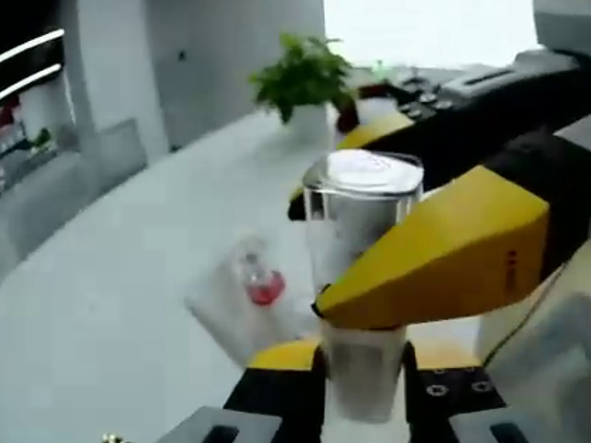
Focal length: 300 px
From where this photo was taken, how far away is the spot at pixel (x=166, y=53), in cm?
276

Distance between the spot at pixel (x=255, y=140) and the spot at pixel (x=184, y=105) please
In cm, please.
244

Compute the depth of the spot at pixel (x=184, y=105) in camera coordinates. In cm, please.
306

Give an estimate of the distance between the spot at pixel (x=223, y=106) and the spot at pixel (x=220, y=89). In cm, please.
18

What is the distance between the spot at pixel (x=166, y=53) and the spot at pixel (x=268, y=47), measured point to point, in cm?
135

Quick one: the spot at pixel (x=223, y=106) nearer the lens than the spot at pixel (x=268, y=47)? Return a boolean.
False

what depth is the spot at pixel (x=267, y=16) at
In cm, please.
215

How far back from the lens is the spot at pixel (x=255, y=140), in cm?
112

